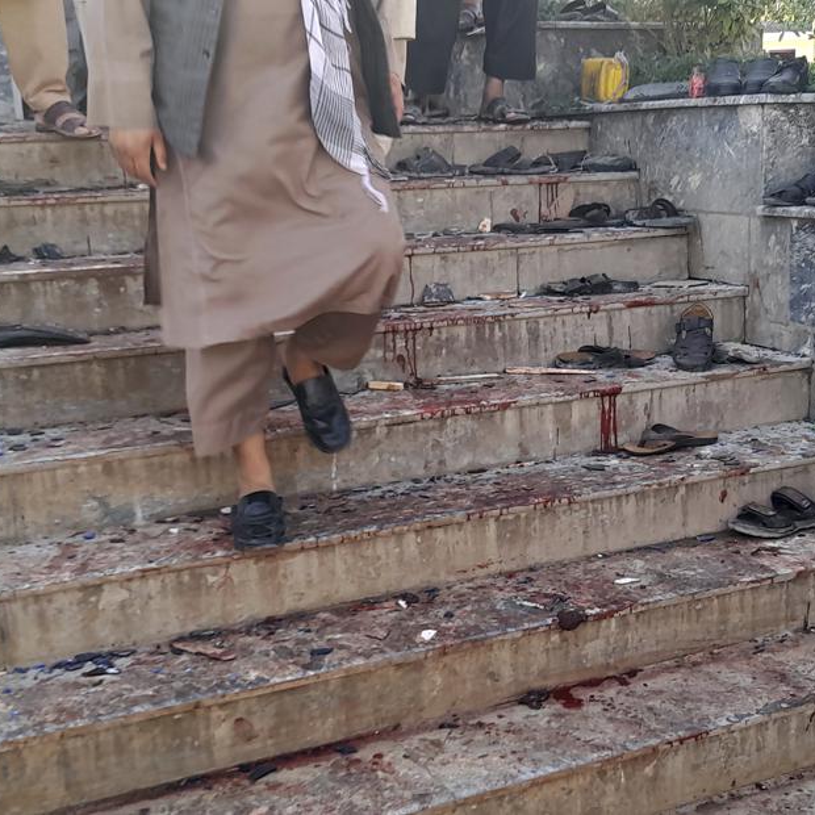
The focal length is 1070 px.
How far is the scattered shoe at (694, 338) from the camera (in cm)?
435.7
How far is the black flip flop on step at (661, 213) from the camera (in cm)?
507.4
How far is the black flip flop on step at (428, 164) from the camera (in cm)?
518.4
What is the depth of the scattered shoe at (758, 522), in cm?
377.0
